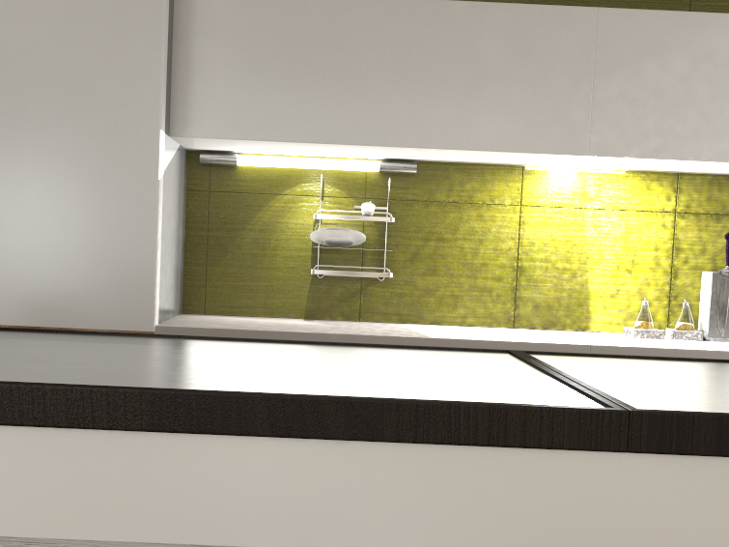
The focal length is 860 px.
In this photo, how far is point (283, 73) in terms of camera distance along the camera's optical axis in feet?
8.28

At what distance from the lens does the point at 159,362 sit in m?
1.32

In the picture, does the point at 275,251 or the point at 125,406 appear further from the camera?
the point at 275,251

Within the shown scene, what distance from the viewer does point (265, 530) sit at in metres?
1.06

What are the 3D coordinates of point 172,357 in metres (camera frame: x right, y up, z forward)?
(-0.32, -0.14, 1.40)

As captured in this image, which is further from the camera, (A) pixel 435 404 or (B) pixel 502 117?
(B) pixel 502 117

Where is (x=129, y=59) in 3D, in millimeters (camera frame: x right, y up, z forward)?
(-650, 592, 2369)

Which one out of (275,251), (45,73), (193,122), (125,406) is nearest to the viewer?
(125,406)

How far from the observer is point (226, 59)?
2513 mm

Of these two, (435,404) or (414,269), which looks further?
(414,269)

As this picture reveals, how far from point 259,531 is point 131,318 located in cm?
144

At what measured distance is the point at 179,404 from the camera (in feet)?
3.45

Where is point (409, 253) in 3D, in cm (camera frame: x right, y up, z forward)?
(15, 7, 289)

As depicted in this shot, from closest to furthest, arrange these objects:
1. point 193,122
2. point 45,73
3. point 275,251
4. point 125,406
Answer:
point 125,406 < point 45,73 < point 193,122 < point 275,251

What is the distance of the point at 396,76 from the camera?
254 centimetres

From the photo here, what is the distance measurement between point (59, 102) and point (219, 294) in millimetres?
820

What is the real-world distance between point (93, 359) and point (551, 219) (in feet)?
6.30

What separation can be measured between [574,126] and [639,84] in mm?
226

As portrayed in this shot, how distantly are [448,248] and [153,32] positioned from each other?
1167 mm

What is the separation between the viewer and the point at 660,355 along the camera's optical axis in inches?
96.9

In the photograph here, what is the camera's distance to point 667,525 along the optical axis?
1088 millimetres

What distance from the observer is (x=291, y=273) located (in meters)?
2.87

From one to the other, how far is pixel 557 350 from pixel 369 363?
1.15 metres
